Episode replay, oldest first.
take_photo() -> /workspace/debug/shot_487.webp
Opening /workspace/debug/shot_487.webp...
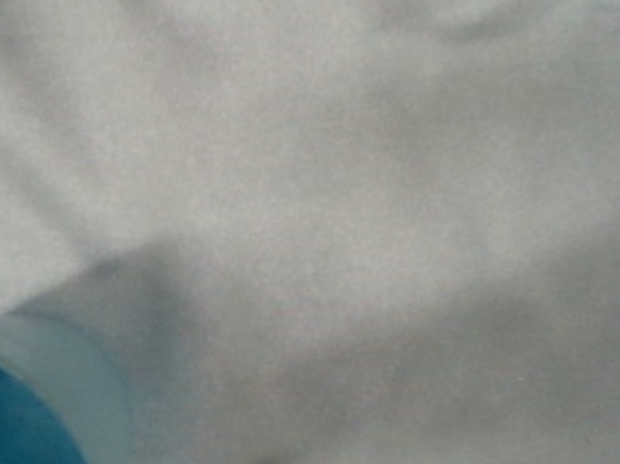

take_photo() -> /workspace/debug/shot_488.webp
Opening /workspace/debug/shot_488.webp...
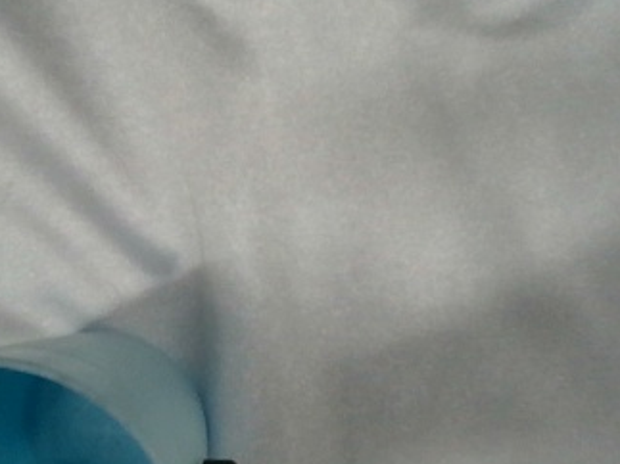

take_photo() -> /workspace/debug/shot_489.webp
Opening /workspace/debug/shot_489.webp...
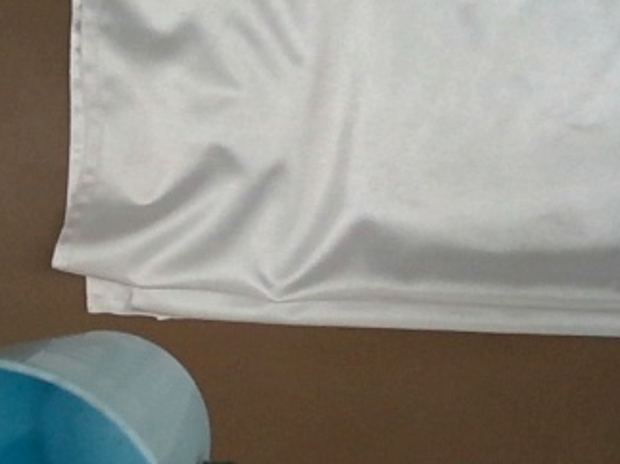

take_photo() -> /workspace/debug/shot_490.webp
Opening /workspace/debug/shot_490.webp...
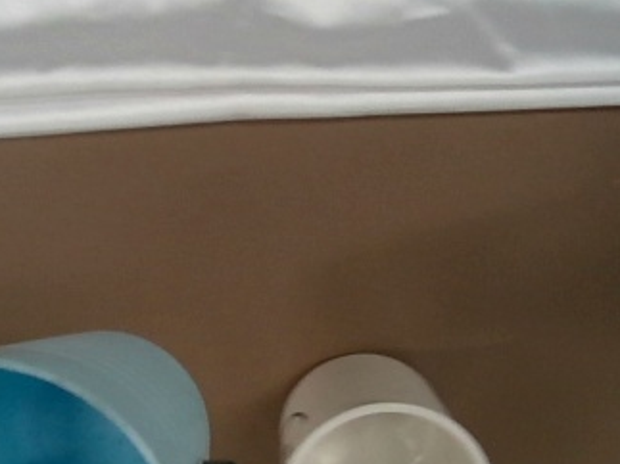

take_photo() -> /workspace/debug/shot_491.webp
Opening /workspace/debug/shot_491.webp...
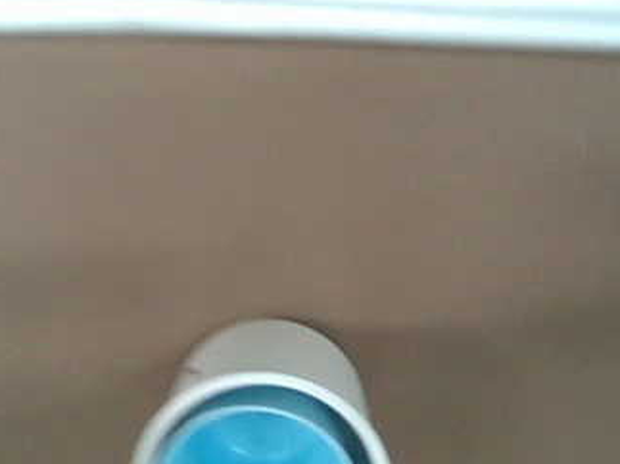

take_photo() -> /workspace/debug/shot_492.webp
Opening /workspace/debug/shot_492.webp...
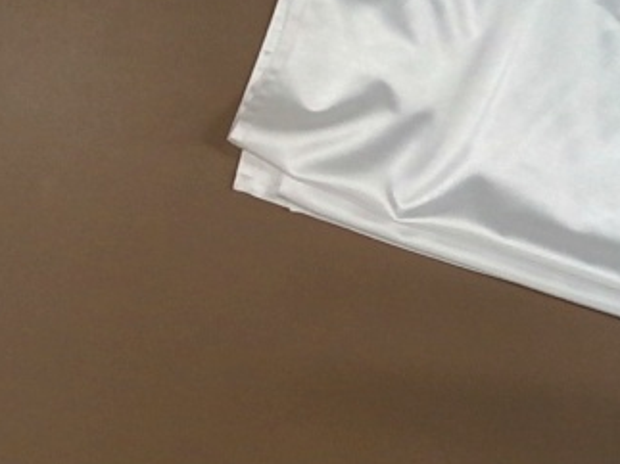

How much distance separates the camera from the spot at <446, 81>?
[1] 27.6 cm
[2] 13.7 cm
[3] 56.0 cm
[3]

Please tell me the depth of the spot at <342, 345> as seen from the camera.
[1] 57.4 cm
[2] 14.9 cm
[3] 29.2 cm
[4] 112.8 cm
[1]

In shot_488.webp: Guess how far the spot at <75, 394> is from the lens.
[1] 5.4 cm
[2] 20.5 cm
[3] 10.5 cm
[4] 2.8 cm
[2]

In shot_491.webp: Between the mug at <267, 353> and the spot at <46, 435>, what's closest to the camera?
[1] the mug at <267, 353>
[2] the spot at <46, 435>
[1]

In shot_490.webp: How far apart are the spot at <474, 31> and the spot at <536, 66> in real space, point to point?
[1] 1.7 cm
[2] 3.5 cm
[2]

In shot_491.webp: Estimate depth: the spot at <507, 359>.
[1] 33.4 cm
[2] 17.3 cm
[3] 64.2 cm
[1]

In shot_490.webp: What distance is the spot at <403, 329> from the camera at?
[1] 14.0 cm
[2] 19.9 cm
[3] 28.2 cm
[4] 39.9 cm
[4]

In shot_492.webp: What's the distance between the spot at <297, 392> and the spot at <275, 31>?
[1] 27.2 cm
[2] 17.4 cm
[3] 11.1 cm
[1]

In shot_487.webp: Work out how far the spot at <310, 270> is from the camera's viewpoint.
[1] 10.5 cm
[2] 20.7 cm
[2]

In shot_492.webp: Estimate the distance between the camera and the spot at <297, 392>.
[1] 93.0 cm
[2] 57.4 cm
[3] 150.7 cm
[2]

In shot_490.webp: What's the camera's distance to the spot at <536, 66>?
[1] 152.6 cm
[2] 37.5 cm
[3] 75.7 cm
[2]

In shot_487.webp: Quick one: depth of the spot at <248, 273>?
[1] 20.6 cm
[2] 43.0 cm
[1]

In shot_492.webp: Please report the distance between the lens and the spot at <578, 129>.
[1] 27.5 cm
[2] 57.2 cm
[2]

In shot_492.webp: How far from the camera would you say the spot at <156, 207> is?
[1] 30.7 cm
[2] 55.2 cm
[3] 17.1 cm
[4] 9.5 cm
[2]

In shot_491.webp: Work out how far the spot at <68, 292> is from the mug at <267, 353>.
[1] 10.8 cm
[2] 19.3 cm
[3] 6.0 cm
[1]

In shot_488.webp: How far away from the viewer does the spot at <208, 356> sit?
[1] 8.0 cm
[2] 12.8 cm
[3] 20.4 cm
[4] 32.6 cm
[3]

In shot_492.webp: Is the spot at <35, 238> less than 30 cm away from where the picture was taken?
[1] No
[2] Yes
[1]

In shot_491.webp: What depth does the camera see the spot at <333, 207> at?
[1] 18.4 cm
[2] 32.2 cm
[2]

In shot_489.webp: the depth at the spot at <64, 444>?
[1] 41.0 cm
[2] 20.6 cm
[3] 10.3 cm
[2]

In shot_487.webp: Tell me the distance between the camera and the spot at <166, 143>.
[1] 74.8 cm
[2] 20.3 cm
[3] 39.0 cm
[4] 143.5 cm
[2]

